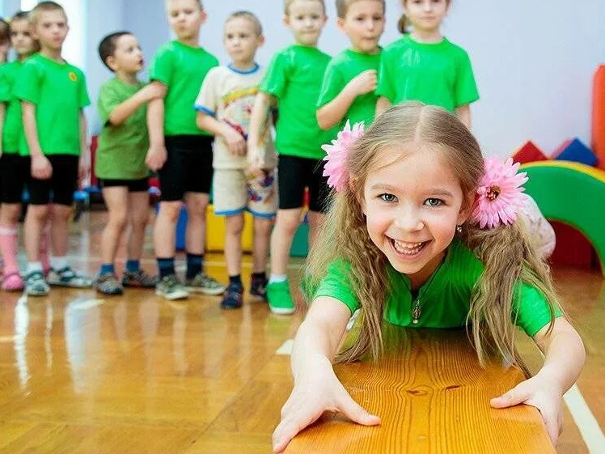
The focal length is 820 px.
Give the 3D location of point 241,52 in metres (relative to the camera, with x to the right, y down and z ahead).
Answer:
(-0.25, -0.72, 3.35)

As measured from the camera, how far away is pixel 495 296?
4.15 feet

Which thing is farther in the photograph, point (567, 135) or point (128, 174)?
point (567, 135)

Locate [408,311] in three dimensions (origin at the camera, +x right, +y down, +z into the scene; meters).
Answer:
(0.19, 0.15, 1.44)

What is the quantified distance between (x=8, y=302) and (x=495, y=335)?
256cm

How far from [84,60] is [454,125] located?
32.4 feet

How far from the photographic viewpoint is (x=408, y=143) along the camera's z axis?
1.18 m

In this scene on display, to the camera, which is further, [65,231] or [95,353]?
[65,231]

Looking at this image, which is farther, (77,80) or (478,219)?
(77,80)

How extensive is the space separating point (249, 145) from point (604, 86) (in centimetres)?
258

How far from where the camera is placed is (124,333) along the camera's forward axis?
2736mm

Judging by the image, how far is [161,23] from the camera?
12.0m

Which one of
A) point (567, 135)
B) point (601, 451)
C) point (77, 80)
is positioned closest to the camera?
point (601, 451)

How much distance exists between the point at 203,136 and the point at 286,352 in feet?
4.67

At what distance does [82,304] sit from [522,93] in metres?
3.25

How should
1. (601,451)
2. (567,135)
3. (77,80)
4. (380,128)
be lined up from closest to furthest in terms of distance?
(380,128)
(601,451)
(77,80)
(567,135)

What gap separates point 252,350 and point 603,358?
3.40 feet

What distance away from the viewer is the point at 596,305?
3.34 meters

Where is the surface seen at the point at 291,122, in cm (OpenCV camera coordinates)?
(-4, -40, 315)

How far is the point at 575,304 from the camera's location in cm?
334

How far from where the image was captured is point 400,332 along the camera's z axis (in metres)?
1.43

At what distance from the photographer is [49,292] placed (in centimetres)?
357

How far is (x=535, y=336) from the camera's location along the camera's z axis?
1262 mm
